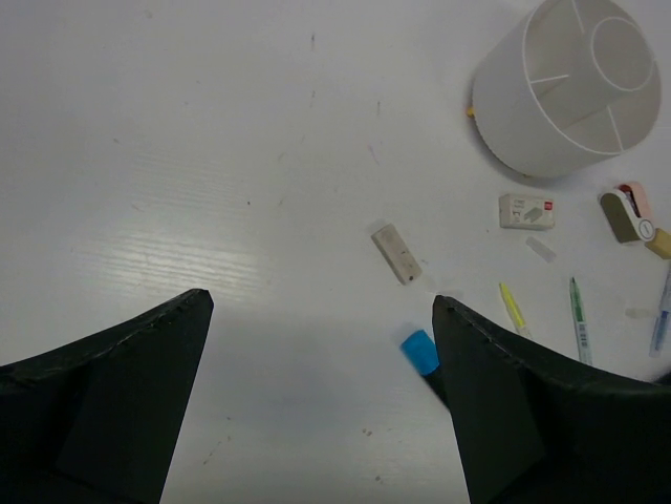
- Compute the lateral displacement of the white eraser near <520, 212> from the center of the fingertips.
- right 186 millimeters
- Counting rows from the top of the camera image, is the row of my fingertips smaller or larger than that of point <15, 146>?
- larger
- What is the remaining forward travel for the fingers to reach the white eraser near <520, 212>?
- 208 millimeters
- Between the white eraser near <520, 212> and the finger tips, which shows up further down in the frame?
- the finger tips
